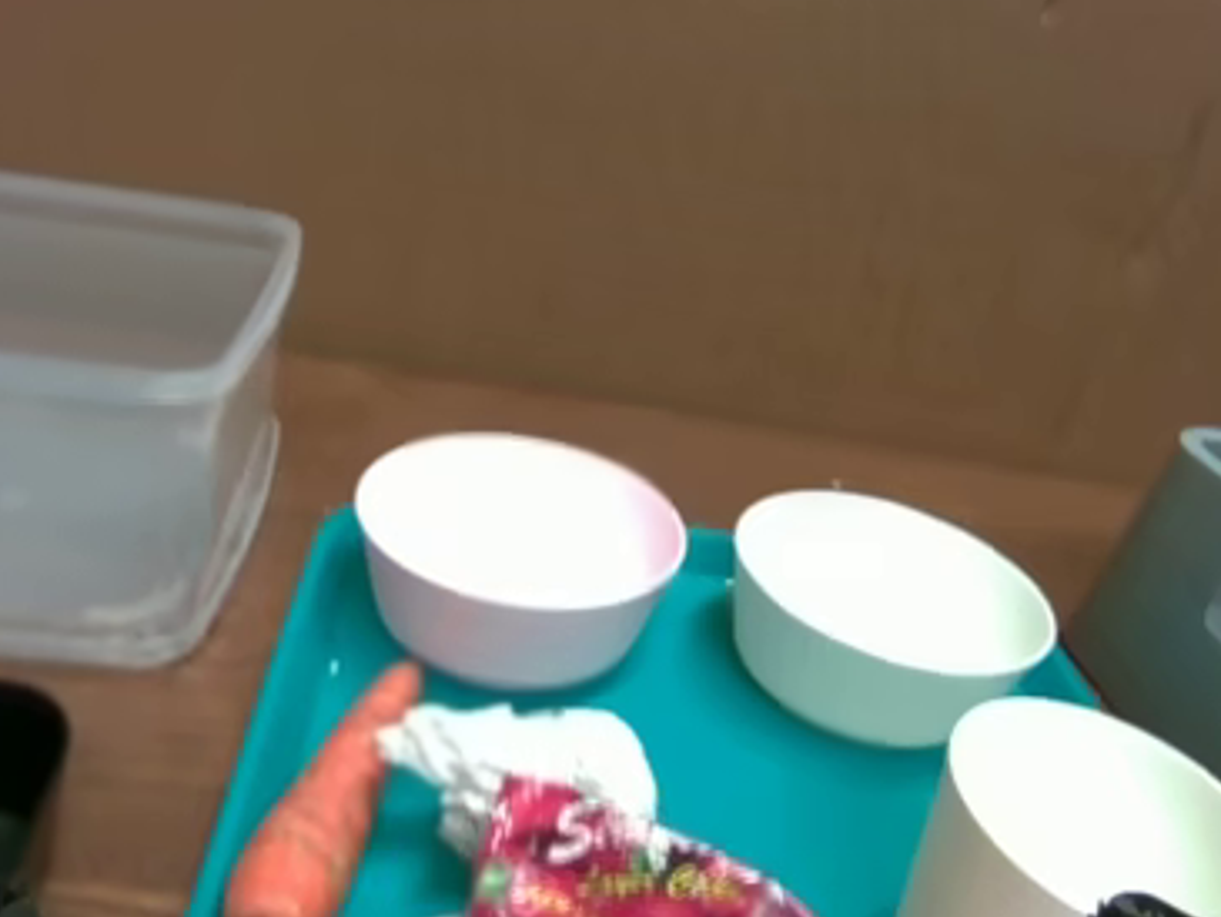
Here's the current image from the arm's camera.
Question: 7 cm: is the white bowl near (523,537) wider than that?
Answer: yes

Question: Depth reading at the carrot? Reply in plain English.
Answer: 25.7 cm from the camera.

Question: How far would I have to move to get from the teal tray near (747,764) to the carrot near (286,895) in a straight line? Reply in plain English.
Answer: Around 17.1 cm.

